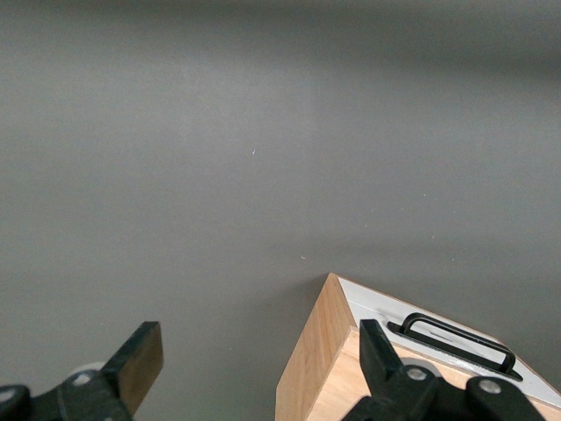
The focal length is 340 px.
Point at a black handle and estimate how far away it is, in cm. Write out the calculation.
Location: (414, 317)
Edges: (403, 321), (514, 363)
Size in the image = √((514 − 403)² + (363 − 321)²) = 119 px
Actual size ≈ 16.9 cm
Distance from the camera = focal length × actual size ÷ size in the image = 340 × 16.9 ÷ 119 = 48.3 cm
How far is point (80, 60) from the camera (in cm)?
55.7
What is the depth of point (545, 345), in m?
0.631
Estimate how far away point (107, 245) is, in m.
0.609
